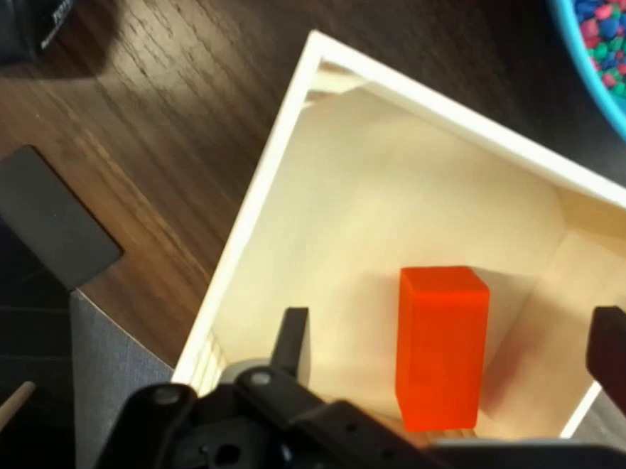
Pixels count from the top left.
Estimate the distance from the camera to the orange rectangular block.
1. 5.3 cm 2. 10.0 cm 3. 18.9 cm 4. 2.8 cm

3.

